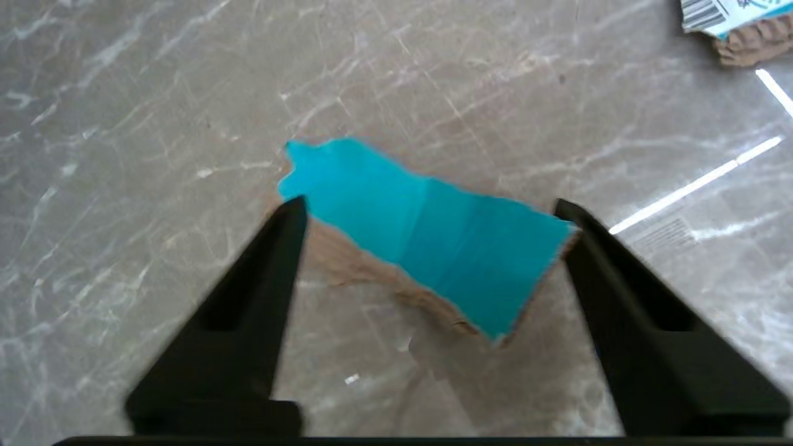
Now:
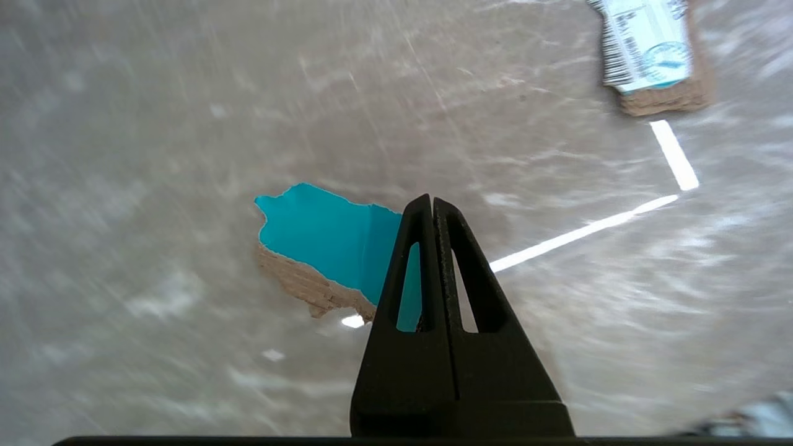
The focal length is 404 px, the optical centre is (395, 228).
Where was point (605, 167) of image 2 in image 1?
[704, 151]
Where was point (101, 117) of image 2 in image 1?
[91, 204]
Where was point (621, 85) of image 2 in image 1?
[710, 27]
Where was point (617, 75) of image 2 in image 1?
[701, 14]
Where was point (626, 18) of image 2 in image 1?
out of view
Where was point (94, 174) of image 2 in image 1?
[93, 267]
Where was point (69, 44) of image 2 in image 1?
[53, 132]
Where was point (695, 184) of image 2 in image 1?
out of view
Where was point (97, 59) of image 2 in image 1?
[80, 142]
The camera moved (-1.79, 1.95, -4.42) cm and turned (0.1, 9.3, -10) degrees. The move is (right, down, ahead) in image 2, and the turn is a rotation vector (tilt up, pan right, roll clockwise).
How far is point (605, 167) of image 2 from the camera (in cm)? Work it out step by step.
Match in image 1: (704, 151)
Lens distortion: small
Without the rotation = (704, 151) rotated by (-0.1, -9.3, 10) degrees = (618, 203)
Shift in y = 203 - 167 = 36 px
Pixels from centre = 203 - 228 = -25 px
Depth = (focal length × move down - pixels from centre × move ahead) / shift = (404 × 1.95 - (-25) × (-4.42)) / 36 = (787.8 - 110.5) / 36 = 677.3 / 36 = 18.8 cm
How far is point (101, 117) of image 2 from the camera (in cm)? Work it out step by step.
Match in image 1: (91, 204)
Lens distortion: small
Without the rotation = (91, 204) rotated by (-0.1, -9.3, 10) degrees = (-16, 134)
Shift in x = -16 - 101 = -117 px
Pixels from centre = -16 - 395 = -411 px
Depth = (focal length × move right - pixels from centre × move ahead) / shift = (404 × (-1.79) - (-411) × (-4.42)) / (-117) = (-723.16 - 1816.62) / (-117) = -2539.78 / (-117) = 21.7 cm
